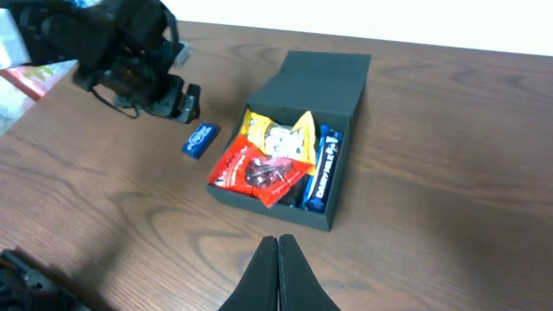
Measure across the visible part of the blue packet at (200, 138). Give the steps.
True span ~ 8.2 cm
Edge pixels: (188, 155), (212, 124)
Apparent span = sqrt((212 - 188)**2 + (155 - 124)**2) = 39 px
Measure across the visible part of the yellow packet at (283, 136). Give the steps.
True span ~ 13.1 cm
Edge pixels: (243, 135), (314, 138)
Apparent span = sqrt((314 - 243)**2 + (138 - 135)**2) = 71 px
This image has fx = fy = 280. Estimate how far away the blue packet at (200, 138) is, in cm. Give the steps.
Depth = focal length * true span / apparent span = 280 * 8.2 / 39 = 58.9 cm
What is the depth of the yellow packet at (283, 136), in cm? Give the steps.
Depth = focal length * true span / apparent span = 280 * 13.1 / 71 = 51.7 cm
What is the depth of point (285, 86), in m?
0.587
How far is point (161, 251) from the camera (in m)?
0.494
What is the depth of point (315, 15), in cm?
69.3
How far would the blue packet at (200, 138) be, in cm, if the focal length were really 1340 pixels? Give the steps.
Depth = focal length * true span / apparent span = 1340 * 8.2 / 39 = 281.7 cm
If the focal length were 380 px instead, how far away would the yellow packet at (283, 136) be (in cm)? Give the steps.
Depth = focal length * true span / apparent span = 380 * 13.1 / 71 = 70.1 cm
